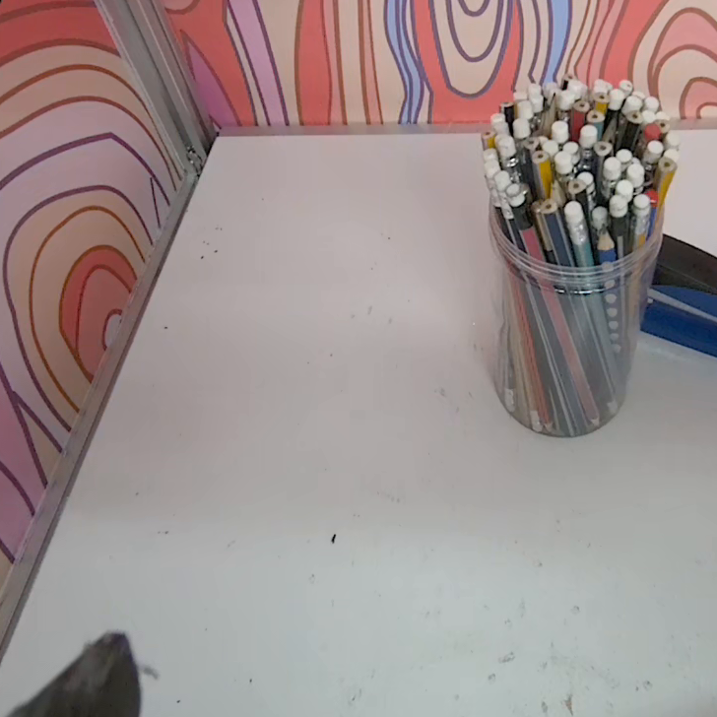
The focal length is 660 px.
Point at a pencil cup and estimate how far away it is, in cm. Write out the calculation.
Pixel: (565, 309)
Edge pixels: (499, 323), (638, 332)
Span in the image = √((638 - 499)² + (332 - 323)²) = 139 px
Physical span ≈ 7.4 cm
Distance = focal length · physical span / span in the image = 660 · 7.4 / 139 = 35.1 cm
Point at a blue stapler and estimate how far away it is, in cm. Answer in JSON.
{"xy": [716, 313], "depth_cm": 41.1}
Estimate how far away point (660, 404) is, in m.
0.418
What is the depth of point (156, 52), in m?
0.558
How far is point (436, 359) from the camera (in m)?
0.451
